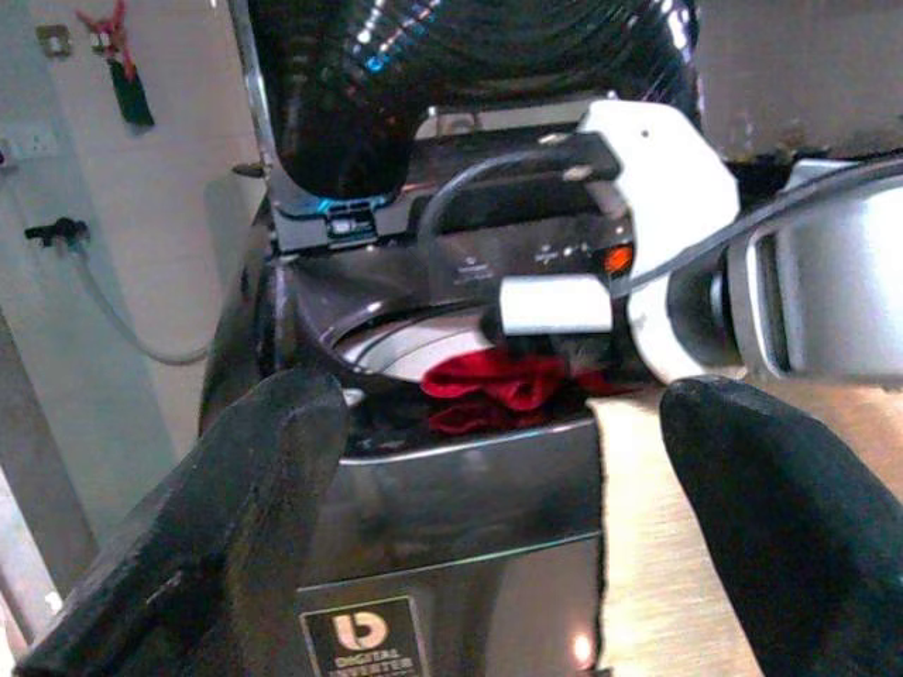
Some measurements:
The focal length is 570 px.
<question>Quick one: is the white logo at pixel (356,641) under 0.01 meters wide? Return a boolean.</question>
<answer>false</answer>
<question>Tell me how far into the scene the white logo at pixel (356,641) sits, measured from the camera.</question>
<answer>24 centimeters</answer>
